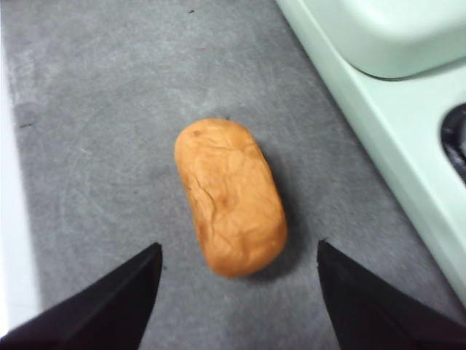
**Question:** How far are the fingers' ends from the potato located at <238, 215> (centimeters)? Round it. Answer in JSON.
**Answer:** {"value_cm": 4}

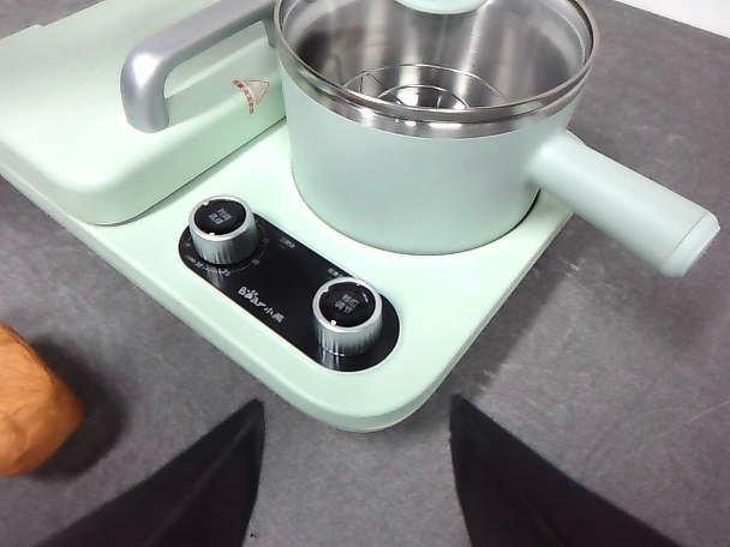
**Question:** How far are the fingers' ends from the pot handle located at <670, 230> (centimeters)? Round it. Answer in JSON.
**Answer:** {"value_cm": 17}

